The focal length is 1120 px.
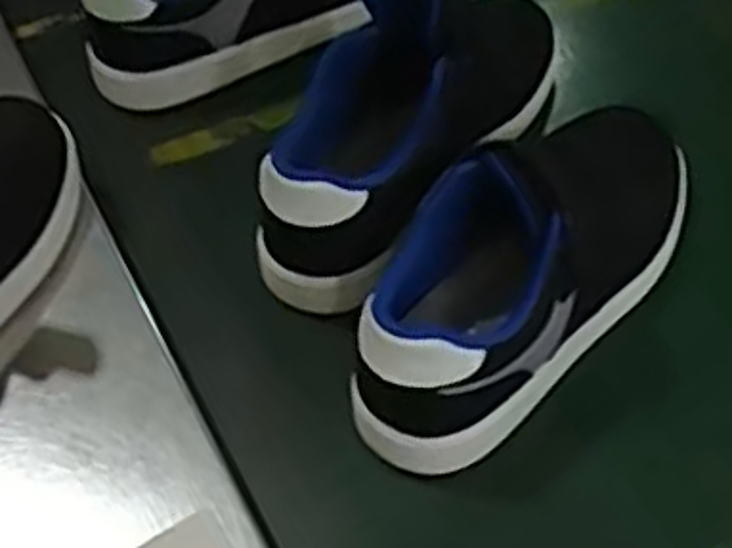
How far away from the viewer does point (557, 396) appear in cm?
52.3

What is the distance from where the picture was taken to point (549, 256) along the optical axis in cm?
47.4

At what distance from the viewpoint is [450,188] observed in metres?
0.490

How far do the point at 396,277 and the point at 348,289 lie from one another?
0.179ft

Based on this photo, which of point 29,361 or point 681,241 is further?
point 681,241

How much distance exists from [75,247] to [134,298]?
38 mm

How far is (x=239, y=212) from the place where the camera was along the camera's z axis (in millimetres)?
572

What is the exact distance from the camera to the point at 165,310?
0.544m

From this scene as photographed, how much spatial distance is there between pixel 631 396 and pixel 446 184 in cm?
13.5

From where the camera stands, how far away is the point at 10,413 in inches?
19.21

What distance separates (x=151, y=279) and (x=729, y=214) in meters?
0.293

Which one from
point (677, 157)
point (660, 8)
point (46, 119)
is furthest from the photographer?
point (660, 8)

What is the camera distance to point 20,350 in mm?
506

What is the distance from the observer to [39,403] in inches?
19.43

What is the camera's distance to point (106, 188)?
55.5 cm

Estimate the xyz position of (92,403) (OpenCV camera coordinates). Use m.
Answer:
(-0.123, 0.058, 0.496)

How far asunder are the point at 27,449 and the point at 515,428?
21.7 centimetres

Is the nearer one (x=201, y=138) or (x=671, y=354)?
(x=671, y=354)

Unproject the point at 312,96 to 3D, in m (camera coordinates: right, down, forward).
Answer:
(-0.027, -0.090, 0.565)

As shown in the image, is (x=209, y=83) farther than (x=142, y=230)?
Yes

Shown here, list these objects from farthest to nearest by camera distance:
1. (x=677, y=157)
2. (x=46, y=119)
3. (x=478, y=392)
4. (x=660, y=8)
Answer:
(x=660, y=8) > (x=677, y=157) > (x=46, y=119) > (x=478, y=392)

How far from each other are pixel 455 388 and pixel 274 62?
0.829 ft

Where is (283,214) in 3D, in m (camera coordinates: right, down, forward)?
(-0.037, -0.027, 0.500)
